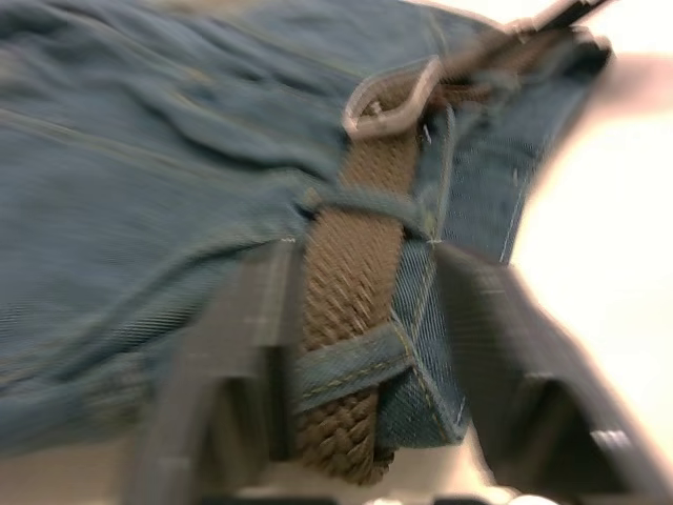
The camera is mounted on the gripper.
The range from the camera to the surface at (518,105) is 24.2 centimeters.
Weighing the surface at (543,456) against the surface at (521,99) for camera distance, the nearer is the surface at (543,456).
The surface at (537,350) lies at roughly 6.2 centimeters from the camera.
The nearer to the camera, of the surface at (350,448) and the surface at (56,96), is the surface at (350,448).
